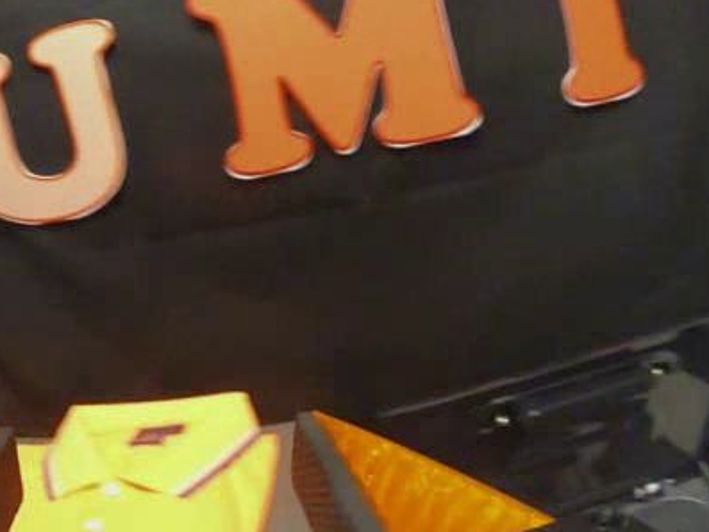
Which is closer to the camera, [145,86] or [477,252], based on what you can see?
[145,86]

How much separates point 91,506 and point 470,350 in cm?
69.1

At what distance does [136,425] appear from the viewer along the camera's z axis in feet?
1.544

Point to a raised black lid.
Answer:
(579, 407)

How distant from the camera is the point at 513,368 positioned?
0.980m

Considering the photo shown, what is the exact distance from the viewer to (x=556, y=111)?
839 mm

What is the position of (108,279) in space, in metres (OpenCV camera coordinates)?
(-0.365, 0.029, 0.808)

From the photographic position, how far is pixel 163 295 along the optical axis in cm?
83.0

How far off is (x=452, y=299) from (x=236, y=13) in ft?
1.918

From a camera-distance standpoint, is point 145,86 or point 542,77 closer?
point 145,86

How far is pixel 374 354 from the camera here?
3.022ft

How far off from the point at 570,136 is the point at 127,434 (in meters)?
0.779

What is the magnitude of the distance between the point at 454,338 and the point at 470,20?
1.822 ft

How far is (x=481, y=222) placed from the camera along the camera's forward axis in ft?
2.871

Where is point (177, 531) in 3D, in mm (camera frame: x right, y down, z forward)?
(-104, 220, 356)

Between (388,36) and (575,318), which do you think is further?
(575,318)

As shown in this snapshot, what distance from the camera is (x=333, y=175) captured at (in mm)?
808

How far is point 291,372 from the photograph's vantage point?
0.910 metres
